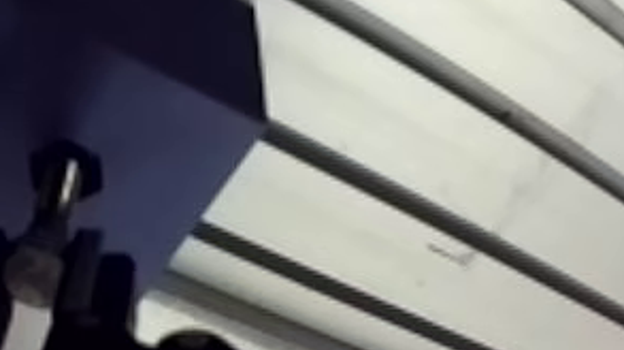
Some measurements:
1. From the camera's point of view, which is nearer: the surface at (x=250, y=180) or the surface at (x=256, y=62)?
The surface at (x=256, y=62)
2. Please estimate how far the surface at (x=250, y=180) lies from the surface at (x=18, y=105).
Approximately 4.6 in
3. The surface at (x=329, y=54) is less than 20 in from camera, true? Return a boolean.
True
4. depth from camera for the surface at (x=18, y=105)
Approximately 7.4 in
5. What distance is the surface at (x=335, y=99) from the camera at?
Approximately 10.9 in
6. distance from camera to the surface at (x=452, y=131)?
Approximately 11.3 in
